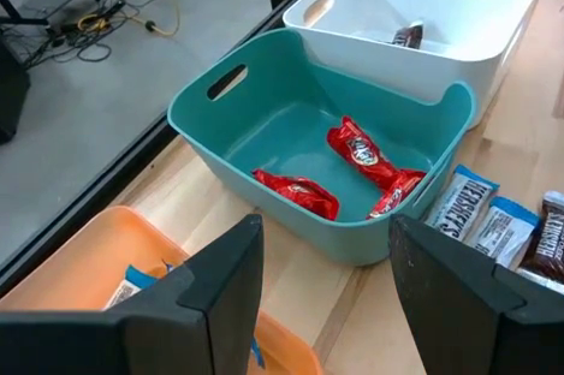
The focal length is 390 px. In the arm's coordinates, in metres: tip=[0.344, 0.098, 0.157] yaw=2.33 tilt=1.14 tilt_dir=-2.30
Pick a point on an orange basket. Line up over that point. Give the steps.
Orange basket: pixel (118, 240)
Going straight down, the gripper lands: below the image
Offset right in the image ~ -0.154 m
Offset up in the image ~ 0.089 m
Image right, in the arm's axes = (cos(yaw), sin(yaw)) = (cos(2.33), sin(2.33)) = (-0.688, 0.725)
Image up, in the arm's axes = (-sin(yaw), cos(yaw)) = (-0.725, -0.688)
Move = offset right * image right + offset up * image up = -0.154 * (-0.688, 0.725) + 0.089 * (-0.725, -0.688) = (0.041, -0.173) m
New position = tip + move = (0.344, 0.098) + (0.041, -0.173) = (0.385, -0.075) m
Distance to move = sqrt(0.041**2 + (-0.173)**2) = 0.178 m
Lined up already (within 0.02 m)? 0.178 >= 0.02, so no
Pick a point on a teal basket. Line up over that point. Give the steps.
Teal basket: pixel (257, 128)
Going straight down, the gripper lands: below the image
Offset right in the image ~ -0.069 m
Offset up in the image ~ 0.227 m
Image right, in the arm's axes = (cos(yaw), sin(yaw)) = (cos(2.33), sin(2.33)) = (-0.688, 0.725)
Image up, in the arm's axes = (-sin(yaw), cos(yaw)) = (-0.725, -0.688)
Move = offset right * image right + offset up * image up = -0.069 * (-0.688, 0.725) + 0.227 * (-0.725, -0.688) = (-0.117, -0.206) m
New position = tip + move = (0.344, 0.098) + (-0.117, -0.206) = (0.227, -0.108) m
Distance to move = sqrt((-0.117)**2 + (-0.206)**2) = 0.237 m
Lined up already (within 0.02 m)? 0.237 >= 0.02, so no
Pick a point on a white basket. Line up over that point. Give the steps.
White basket: pixel (474, 24)
Going straight down, the gripper lands: below the image
Offset right in the image ~ 0.151 m
Offset up in the image ~ 0.300 m
Image right, in the arm's axes = (cos(yaw), sin(yaw)) = (cos(2.33), sin(2.33)) = (-0.688, 0.725)
Image up, in the arm's axes = (-sin(yaw), cos(yaw)) = (-0.725, -0.688)
Move = offset right * image right + offset up * image up = 0.151 * (-0.688, 0.725) + 0.300 * (-0.725, -0.688) = (-0.321, -0.097) m
New position = tip + move = (0.344, 0.098) + (-0.321, -0.097) = (0.023, 0.001) m
Distance to move = sqrt((-0.321)**2 + (-0.097)**2) = 0.335 m
Lined up already (within 0.02 m)? 0.335 >= 0.02, so no
